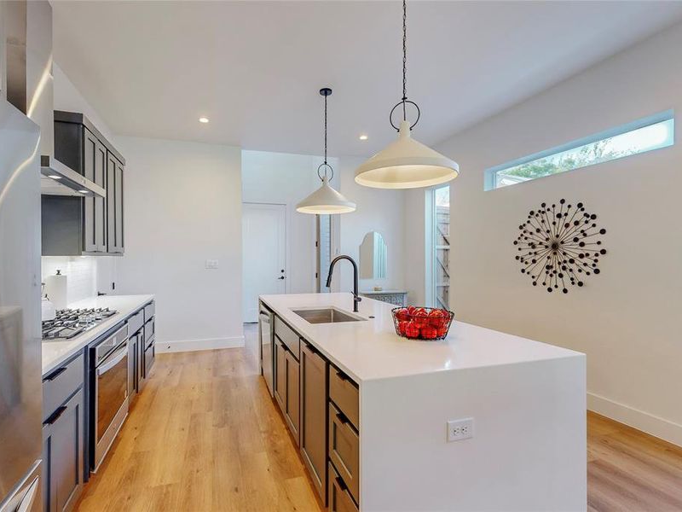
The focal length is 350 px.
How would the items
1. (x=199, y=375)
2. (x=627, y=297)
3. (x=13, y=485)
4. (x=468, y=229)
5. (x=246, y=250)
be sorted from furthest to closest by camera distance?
(x=246, y=250) > (x=468, y=229) > (x=199, y=375) > (x=627, y=297) > (x=13, y=485)

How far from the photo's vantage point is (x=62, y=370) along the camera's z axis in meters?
1.49

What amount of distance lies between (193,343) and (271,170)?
3367 millimetres

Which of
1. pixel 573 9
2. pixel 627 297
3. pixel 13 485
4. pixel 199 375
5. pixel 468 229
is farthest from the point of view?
pixel 468 229

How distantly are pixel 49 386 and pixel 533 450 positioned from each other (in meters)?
1.95

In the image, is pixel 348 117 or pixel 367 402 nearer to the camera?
pixel 367 402

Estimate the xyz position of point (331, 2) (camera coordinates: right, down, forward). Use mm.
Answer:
(-62, -1520, 2114)

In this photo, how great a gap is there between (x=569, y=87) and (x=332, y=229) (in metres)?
3.41

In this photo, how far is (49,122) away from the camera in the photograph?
1.78m

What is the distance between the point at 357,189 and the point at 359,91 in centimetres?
218

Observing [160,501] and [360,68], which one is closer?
[160,501]

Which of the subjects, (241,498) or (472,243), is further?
(472,243)

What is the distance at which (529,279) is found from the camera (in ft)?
11.6

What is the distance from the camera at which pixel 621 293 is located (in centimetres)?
277

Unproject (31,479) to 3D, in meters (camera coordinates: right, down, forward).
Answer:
(-0.91, 0.65, 1.00)

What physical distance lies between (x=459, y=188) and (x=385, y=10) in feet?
8.98

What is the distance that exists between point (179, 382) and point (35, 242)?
2.82m

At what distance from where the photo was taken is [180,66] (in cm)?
274

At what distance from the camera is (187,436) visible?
8.00 ft

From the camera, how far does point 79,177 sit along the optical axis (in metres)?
1.98

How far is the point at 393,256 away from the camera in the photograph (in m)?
5.60

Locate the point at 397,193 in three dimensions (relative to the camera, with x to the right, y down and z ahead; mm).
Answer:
(891, -995, 5635)

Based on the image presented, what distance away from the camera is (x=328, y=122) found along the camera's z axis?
398 centimetres
